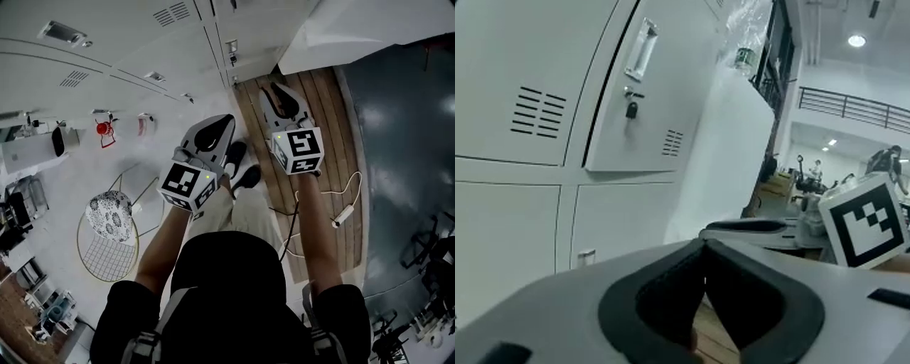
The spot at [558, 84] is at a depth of 218 mm.
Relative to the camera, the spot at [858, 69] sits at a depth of 3393 mm.
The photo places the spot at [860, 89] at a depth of 3523 mm.
